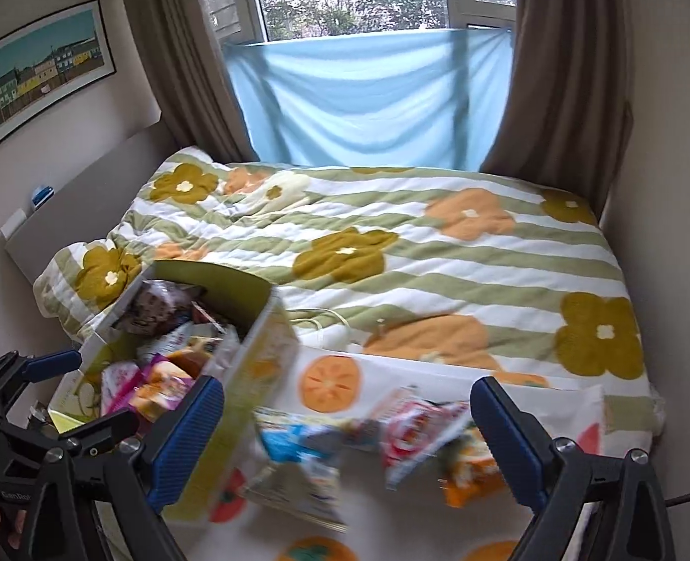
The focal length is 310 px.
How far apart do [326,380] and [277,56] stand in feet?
4.843

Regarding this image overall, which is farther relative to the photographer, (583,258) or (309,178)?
(309,178)

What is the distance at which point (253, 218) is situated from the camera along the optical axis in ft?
3.484

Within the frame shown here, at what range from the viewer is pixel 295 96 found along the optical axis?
1301 mm

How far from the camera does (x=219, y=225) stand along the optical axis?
41.85 inches

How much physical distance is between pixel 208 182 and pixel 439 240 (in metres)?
0.973

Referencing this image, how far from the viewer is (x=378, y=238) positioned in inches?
34.22

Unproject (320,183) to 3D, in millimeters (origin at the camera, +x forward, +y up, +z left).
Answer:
(1121, 365, 93)

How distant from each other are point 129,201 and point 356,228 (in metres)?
1.067

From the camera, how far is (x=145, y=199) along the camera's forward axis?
1.062 meters

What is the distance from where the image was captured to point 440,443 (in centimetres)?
23.9

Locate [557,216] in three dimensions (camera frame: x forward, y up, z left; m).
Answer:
(0.836, 0.221, -0.708)

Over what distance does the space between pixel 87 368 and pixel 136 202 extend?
1.010m

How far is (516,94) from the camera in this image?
890mm

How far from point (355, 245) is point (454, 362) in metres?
0.430

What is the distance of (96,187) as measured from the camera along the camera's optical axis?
0.984 m

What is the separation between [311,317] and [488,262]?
47.6cm

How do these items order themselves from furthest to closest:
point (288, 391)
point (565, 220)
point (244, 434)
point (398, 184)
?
point (398, 184), point (565, 220), point (288, 391), point (244, 434)

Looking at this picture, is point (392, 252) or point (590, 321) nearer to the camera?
point (590, 321)

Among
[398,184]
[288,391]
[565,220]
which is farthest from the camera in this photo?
[398,184]

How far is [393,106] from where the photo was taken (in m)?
1.221

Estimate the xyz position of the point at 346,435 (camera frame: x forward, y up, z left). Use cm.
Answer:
(27.6, -15.2, -0.2)

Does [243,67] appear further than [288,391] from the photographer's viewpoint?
Yes
